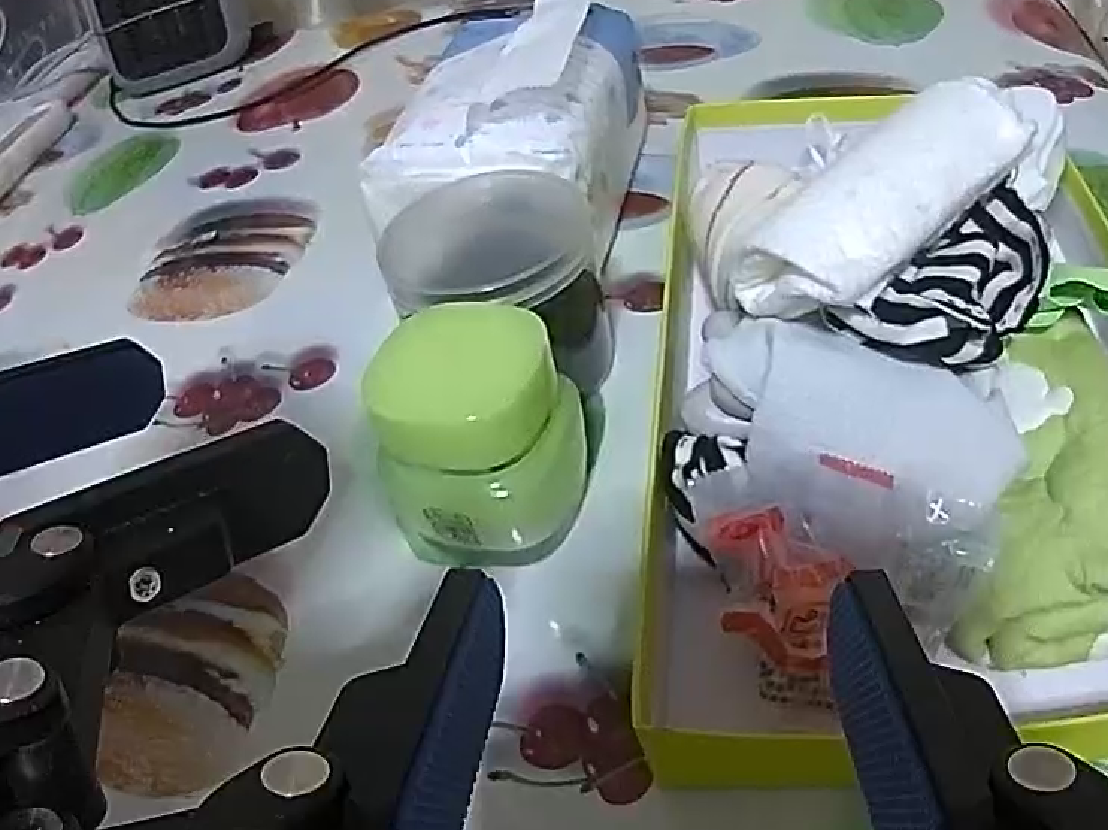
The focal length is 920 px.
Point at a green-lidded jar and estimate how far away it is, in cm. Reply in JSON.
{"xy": [468, 403], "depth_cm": 22.4}
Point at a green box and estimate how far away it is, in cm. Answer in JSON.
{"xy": [683, 754], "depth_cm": 18.8}
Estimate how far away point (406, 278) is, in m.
0.269
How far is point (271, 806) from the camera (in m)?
0.070
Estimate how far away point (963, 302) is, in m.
0.217
